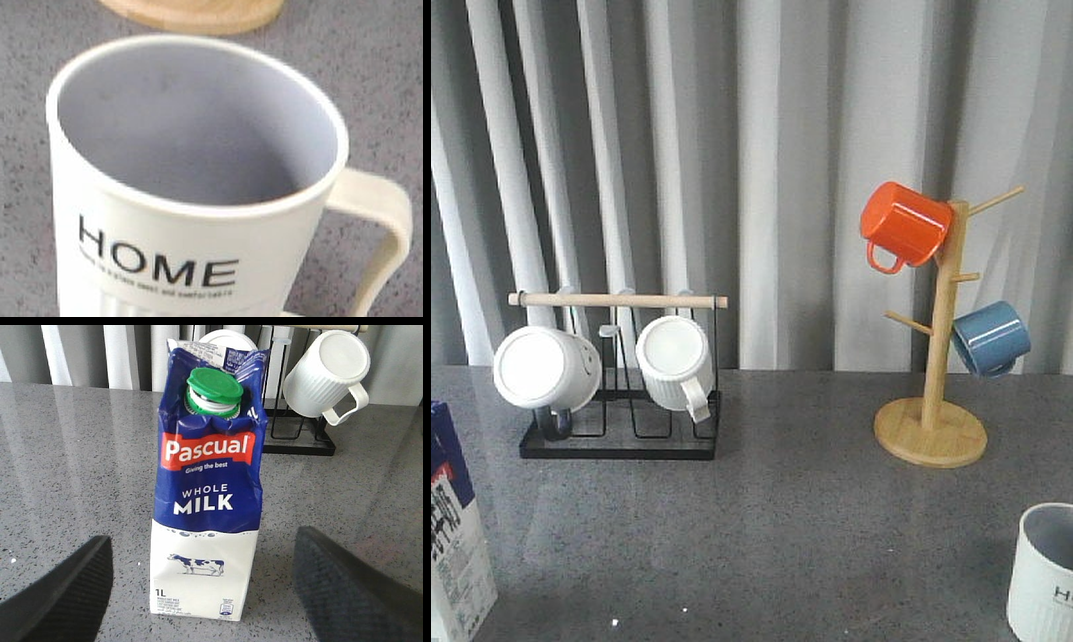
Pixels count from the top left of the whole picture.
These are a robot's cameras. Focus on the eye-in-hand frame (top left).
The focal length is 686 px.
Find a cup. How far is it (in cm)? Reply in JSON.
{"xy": [190, 236], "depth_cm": 16.7}
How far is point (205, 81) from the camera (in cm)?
22.5
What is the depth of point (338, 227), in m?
0.311
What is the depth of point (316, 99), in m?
0.205
